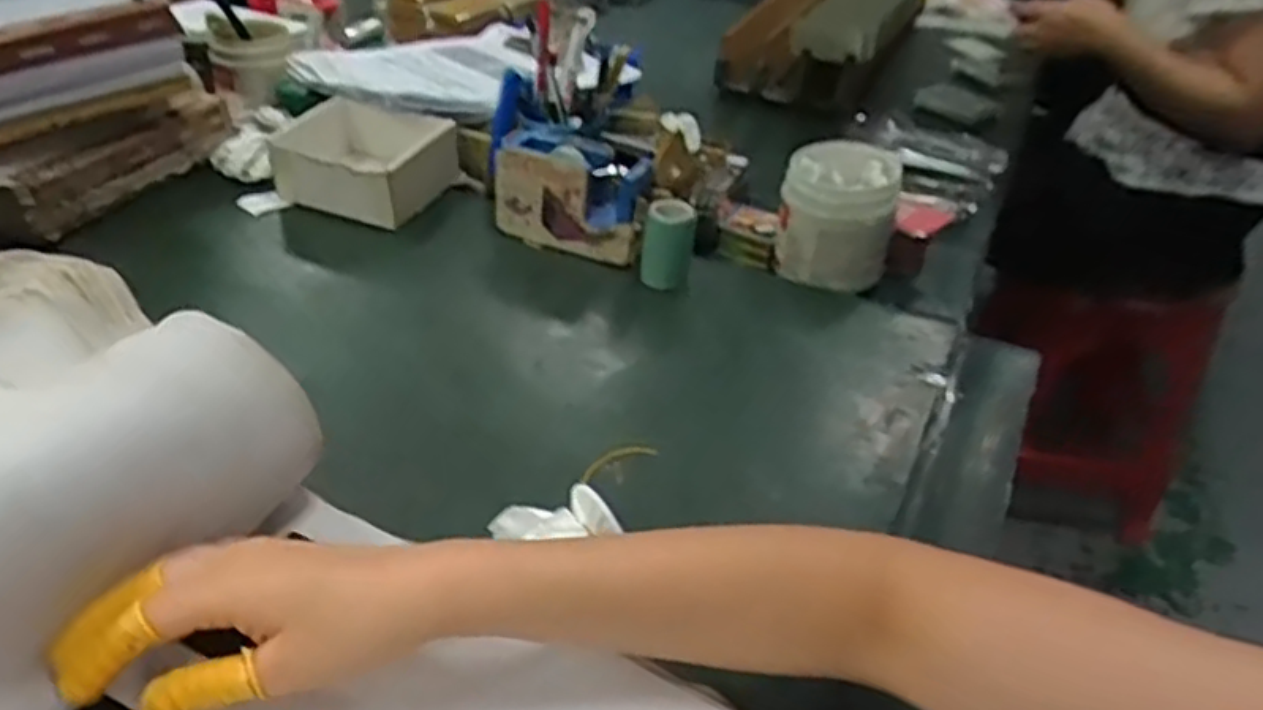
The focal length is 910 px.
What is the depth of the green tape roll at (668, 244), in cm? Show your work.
Edges: (675, 197), (662, 291)
Actual size ≈ 7.8 cm
Apparent size = sqrt((675 - 662)^2 + (291 - 197)^2) = 95 px
Depth = focal length * actual size / apparent size = 910 * 7.8 / 95 = 74.7 cm
